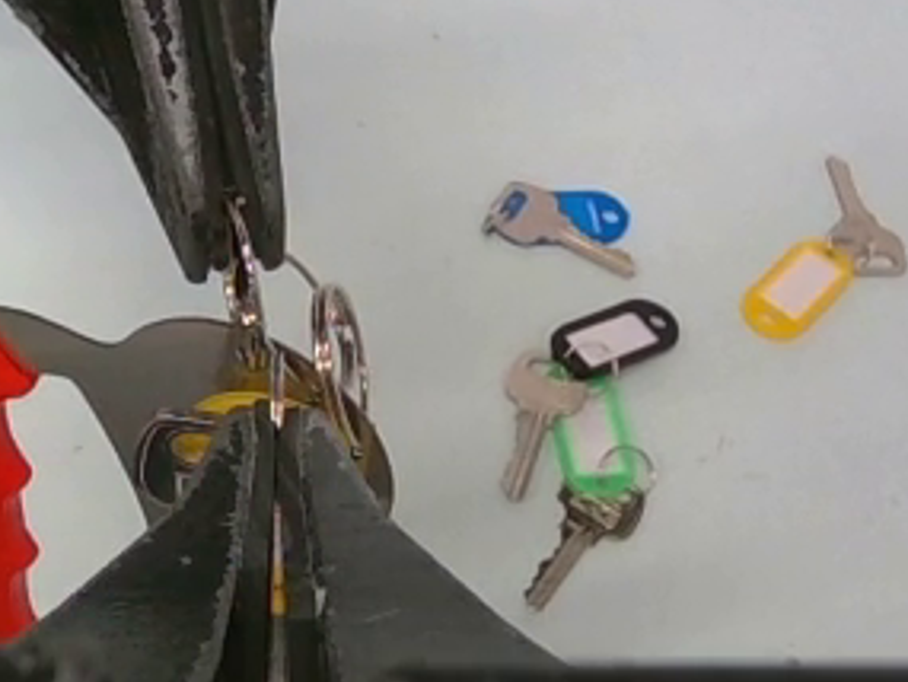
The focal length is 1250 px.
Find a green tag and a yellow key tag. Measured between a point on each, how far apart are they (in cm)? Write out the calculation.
Green tag: pixel (597, 447), depth ≈ 37.8 cm
Yellow key tag: pixel (817, 272), depth ≈ 42.0 cm
Offset in the image plane ≈ 10.1 cm
Depth offset = 42.0 - 37.8 = 4.2 cm
Distance = sqrt(offset in the image plane^2 + depth offset^2) = sqrt(10.1^2 + 4.2^2) = 10.9 cm
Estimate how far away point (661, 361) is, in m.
0.399
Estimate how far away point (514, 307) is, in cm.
40.8
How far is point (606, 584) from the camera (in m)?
0.356
